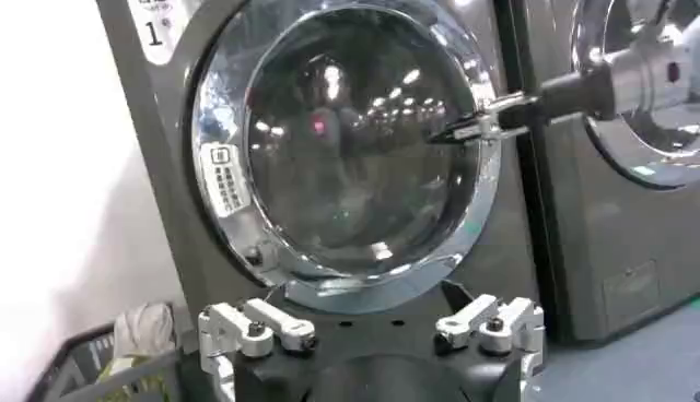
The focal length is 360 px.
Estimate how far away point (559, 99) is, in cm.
39.2
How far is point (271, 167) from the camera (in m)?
0.595
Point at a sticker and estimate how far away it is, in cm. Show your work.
Position in the image: (226, 189)
Edges: (216, 144), (233, 213)
Span in pixels = √((233 - 216)² + (213 - 144)²) = 71 px
True span ≈ 10.3 cm
Distance = focal length · true span / span in pixels = 360 · 10.3 / 71 = 52.2 cm
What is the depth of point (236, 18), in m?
0.506
